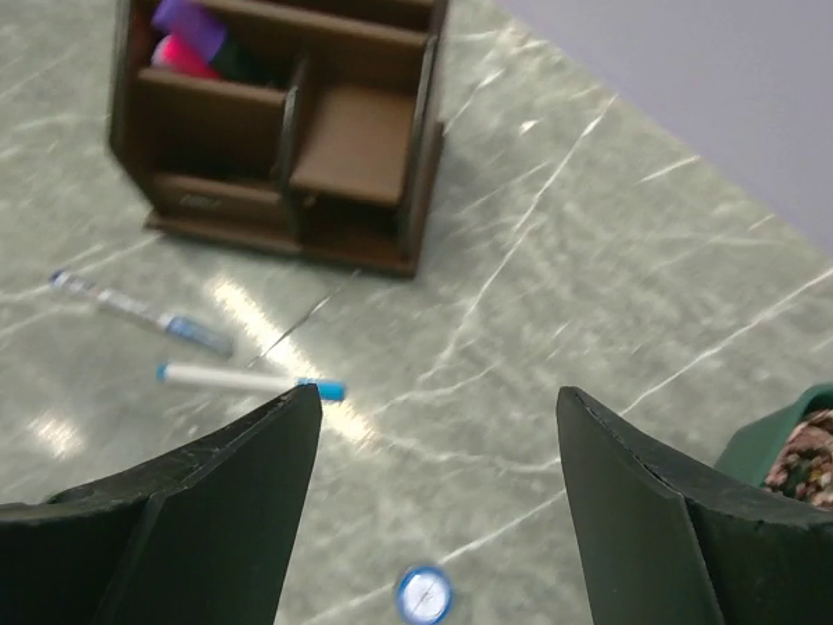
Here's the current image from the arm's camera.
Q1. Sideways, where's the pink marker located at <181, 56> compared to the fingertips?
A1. 6.3 in left.

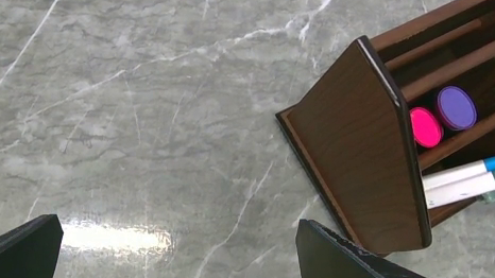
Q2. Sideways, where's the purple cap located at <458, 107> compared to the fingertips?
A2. 6.1 in right.

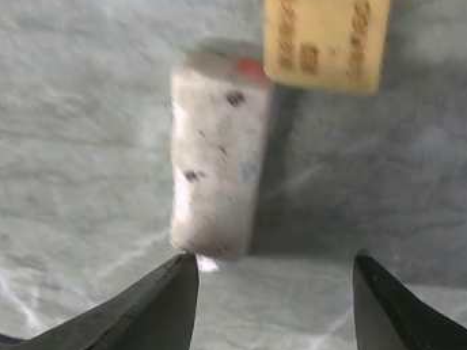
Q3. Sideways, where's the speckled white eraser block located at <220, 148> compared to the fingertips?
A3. 0.4 in left.

